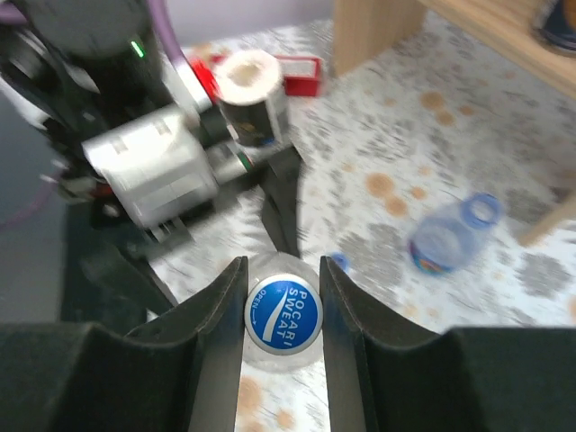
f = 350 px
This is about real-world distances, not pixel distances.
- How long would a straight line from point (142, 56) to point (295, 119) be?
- 0.400 metres
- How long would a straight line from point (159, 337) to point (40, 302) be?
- 0.521 metres
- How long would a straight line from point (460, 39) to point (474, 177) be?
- 0.287 metres
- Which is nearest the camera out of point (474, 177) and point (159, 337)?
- Point (159, 337)
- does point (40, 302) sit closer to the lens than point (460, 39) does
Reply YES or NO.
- YES
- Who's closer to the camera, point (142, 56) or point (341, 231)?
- Point (142, 56)
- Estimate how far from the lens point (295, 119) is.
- 0.570 metres
